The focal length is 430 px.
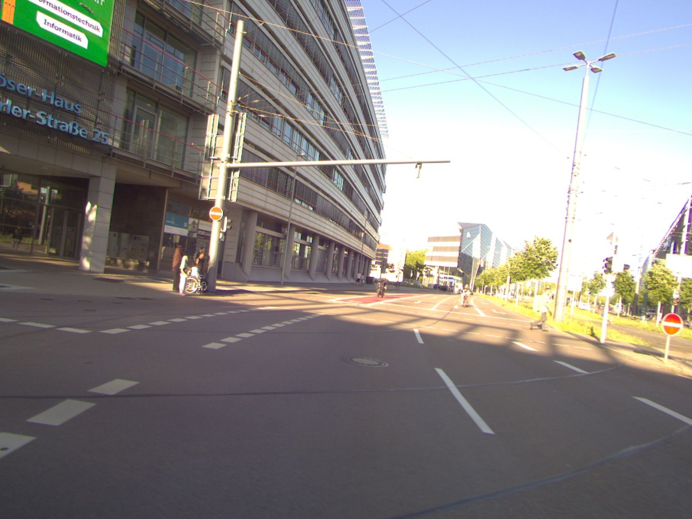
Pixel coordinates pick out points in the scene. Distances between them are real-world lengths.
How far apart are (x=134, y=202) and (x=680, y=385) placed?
75.8 feet

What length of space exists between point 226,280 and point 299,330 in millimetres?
14347

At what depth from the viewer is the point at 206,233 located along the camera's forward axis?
24548mm

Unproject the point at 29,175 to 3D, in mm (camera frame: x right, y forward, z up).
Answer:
(-16843, 22235, 4298)

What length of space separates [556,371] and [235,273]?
67.8 feet

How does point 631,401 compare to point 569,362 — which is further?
point 569,362

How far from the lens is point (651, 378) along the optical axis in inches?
370

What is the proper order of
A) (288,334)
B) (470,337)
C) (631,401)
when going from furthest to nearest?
(470,337), (288,334), (631,401)

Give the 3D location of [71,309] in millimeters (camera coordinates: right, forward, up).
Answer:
(-5248, 7944, -911)

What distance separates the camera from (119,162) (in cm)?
1832

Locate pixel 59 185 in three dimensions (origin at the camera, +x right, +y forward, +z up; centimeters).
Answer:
(-1644, 2406, 410)

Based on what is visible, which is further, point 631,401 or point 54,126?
point 54,126

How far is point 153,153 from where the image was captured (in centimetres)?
1973

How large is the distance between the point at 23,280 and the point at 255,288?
10717 millimetres

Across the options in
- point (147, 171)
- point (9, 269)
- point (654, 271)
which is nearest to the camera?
point (9, 269)

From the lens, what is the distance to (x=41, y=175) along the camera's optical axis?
20170mm

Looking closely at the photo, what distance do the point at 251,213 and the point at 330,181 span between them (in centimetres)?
1308

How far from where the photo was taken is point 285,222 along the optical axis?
32.2 m

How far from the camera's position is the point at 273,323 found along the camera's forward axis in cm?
971

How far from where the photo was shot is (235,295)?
16389 mm

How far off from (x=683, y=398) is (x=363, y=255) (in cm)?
5956

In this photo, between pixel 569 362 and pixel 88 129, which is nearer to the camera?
pixel 569 362

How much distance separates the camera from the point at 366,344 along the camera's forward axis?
28.0 ft
